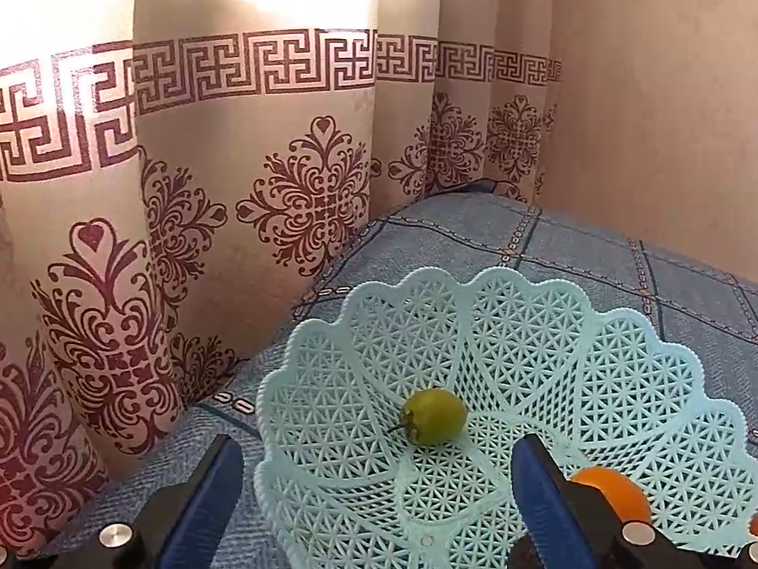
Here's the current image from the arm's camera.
The span of the green fruit at <435, 413> from edge to edge is 3 cm.
Measured from the camera, the closer of the orange fruit at <626, 497> and the green fruit at <435, 413> is the orange fruit.
